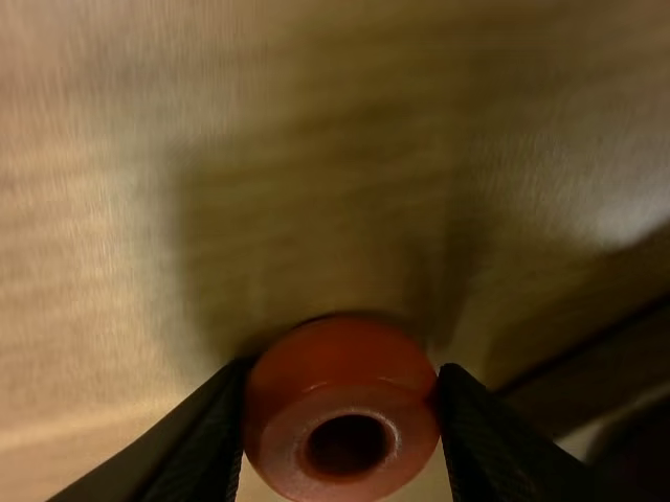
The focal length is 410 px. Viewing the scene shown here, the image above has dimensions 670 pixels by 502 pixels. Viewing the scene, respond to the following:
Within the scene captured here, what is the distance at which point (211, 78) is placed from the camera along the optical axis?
6.5 centimetres

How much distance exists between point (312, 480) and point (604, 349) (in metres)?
0.078

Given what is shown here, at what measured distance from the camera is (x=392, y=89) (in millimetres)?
70

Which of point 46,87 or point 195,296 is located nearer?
point 46,87

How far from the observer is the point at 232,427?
3.17 inches

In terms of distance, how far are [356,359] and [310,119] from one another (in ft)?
0.143

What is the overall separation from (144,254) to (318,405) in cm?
4.3

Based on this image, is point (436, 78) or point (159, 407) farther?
point (159, 407)

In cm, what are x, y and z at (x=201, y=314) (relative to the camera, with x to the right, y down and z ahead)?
(-2.9, 1.4, 8.6)

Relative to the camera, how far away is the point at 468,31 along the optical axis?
6.7 centimetres

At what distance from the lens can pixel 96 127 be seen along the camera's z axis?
6.6 cm

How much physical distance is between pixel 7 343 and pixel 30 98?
51mm

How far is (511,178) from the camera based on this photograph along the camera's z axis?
0.264ft

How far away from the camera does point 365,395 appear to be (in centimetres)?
7.4

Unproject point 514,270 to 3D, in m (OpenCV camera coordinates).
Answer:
(0.039, 0.005, 0.091)

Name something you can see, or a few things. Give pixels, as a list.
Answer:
- orange ring (345,413)

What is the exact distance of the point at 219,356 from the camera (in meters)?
0.092
